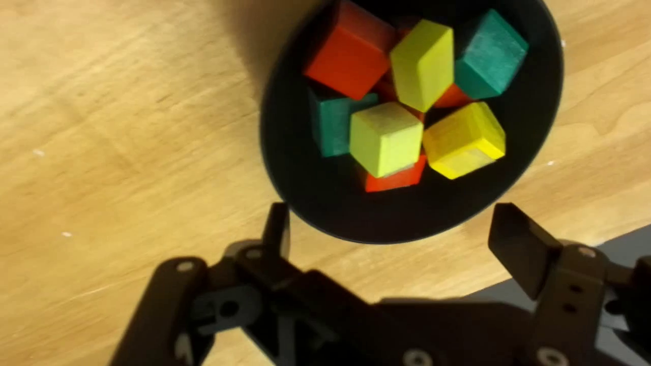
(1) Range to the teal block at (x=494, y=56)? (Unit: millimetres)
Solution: about 203 mm
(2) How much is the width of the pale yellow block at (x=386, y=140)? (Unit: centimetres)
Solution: about 4.7 cm
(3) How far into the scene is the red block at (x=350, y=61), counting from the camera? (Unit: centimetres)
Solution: about 19.6 cm
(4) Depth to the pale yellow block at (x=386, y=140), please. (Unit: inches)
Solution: about 8.3 in
